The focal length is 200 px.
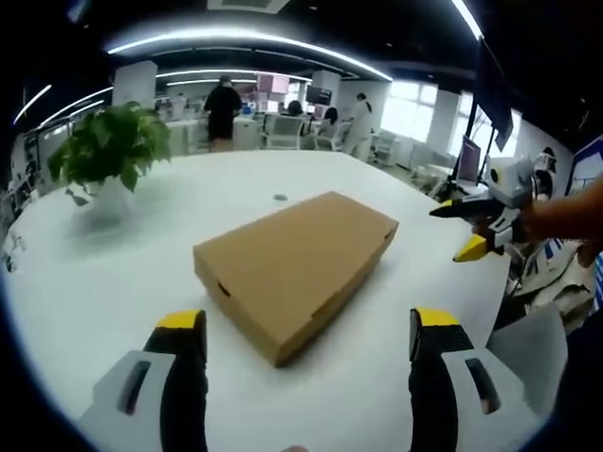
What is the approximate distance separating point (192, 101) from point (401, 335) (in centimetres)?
644.5

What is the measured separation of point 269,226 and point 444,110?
17.110 ft

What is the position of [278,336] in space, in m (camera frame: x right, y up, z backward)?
(-0.024, -0.090, -0.141)

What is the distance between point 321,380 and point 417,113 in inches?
216.58

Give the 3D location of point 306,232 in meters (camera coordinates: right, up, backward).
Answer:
(-0.002, -0.011, -0.269)

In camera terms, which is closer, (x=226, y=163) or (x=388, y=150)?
(x=226, y=163)

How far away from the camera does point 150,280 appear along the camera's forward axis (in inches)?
9.51

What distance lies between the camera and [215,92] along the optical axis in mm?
1963

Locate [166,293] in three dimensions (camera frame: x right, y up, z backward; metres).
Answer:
(-0.217, -0.105, -0.233)

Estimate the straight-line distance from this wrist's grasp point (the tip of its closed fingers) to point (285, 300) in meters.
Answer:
0.06

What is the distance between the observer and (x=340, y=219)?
12.31 inches

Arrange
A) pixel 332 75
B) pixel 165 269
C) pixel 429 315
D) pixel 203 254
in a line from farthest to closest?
pixel 332 75 > pixel 165 269 > pixel 203 254 > pixel 429 315

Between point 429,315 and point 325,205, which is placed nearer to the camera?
point 429,315

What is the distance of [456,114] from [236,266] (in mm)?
5200

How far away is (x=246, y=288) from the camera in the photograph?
17.6 centimetres

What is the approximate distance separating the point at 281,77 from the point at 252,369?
12.074ft

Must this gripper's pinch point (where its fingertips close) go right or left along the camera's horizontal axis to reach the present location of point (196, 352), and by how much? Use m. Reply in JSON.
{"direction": "left", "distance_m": 0.045}

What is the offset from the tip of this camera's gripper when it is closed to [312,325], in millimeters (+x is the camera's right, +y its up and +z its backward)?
(6, -50, -55)

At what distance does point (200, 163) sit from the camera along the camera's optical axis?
734mm

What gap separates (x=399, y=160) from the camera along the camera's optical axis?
4.66m

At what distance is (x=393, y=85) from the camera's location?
13.684ft

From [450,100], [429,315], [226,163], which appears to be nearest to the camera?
[429,315]

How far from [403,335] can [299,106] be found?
277.8 centimetres

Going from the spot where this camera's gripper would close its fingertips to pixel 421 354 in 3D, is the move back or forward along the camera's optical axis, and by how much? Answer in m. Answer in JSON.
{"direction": "back", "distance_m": 0.061}

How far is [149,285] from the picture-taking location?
232mm

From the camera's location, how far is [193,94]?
13.910ft

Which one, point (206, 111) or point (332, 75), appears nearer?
point (206, 111)
